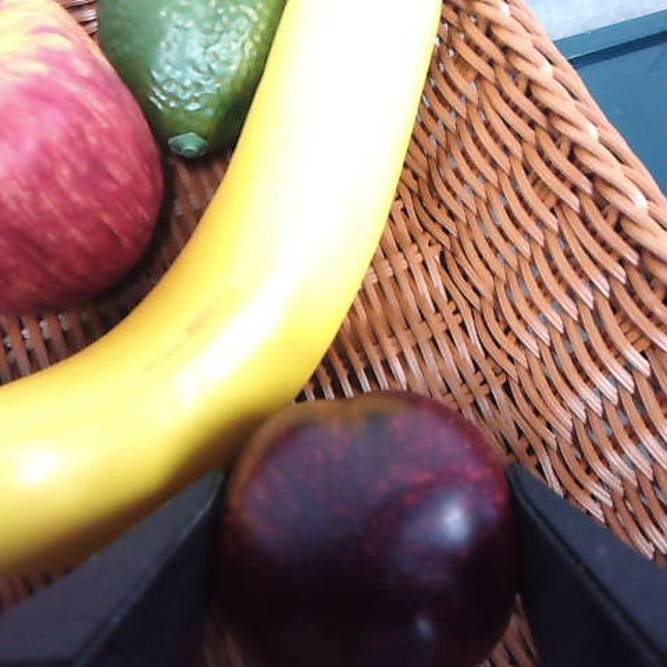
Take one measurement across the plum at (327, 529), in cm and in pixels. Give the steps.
Physical size ≈ 4.9 cm
Edge pixels: (221, 529), (516, 529)
Size in pixels = 516 - 221 = 295 px
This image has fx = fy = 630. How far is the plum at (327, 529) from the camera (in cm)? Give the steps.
Distance = focal length * physical size / size in pixels = 630 * 4.9 / 295 = 10.5 cm
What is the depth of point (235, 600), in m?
0.100
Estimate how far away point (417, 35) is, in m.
0.163
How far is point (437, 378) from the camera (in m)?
0.183
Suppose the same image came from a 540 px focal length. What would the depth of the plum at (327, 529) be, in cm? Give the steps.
Distance = focal length * physical size / size in pixels = 540 * 4.9 / 295 = 9.0 cm
